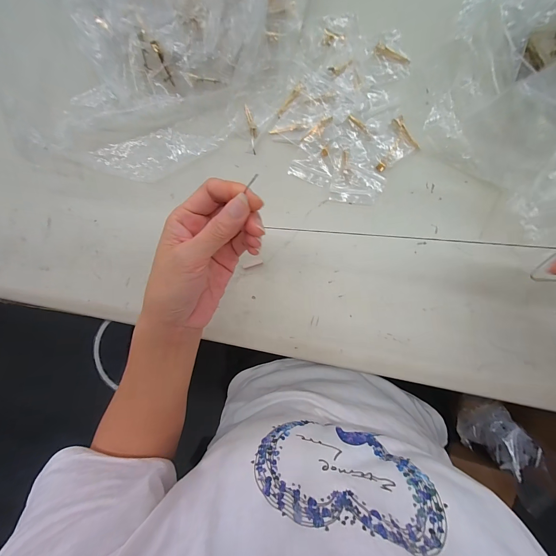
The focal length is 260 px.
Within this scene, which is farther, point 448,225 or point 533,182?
point 448,225

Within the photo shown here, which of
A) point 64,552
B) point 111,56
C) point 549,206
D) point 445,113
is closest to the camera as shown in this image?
point 64,552

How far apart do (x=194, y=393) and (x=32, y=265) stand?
11.71 inches

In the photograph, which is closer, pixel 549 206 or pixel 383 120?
pixel 549 206

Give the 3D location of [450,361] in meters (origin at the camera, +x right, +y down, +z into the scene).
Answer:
(0.182, 0.088, 0.278)

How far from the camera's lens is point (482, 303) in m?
0.28

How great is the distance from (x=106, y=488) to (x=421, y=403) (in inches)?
15.73

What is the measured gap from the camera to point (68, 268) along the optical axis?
32.8 cm

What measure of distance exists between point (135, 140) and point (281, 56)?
204 millimetres

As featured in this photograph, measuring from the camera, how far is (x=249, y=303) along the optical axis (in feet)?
1.00

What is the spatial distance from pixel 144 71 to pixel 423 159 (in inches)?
13.59

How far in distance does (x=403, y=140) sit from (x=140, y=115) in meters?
0.32

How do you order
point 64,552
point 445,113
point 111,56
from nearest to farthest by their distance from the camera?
1. point 64,552
2. point 445,113
3. point 111,56

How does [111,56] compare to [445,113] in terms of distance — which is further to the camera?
[111,56]

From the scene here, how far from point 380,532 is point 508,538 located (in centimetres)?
9.2

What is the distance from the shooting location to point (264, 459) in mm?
217

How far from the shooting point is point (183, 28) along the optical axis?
11.74 inches

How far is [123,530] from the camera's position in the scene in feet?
0.56

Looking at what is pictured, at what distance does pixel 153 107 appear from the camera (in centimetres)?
32.8

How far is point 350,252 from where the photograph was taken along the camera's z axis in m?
0.30

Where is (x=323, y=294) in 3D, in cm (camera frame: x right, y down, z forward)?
(5.2, 1.8, 29.8)

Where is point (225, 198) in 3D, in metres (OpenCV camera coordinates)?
(-0.040, -0.061, 0.201)

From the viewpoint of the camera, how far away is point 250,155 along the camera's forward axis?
317 millimetres
